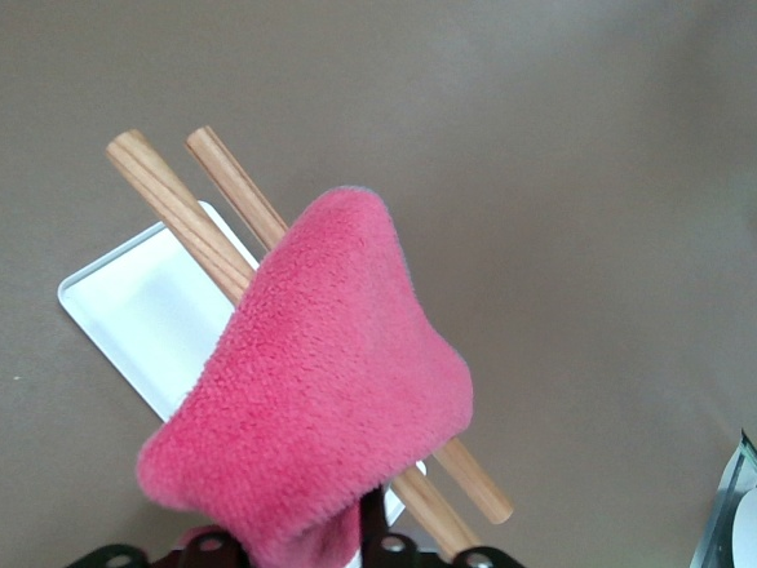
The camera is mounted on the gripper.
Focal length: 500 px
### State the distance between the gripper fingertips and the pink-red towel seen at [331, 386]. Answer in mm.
50 mm

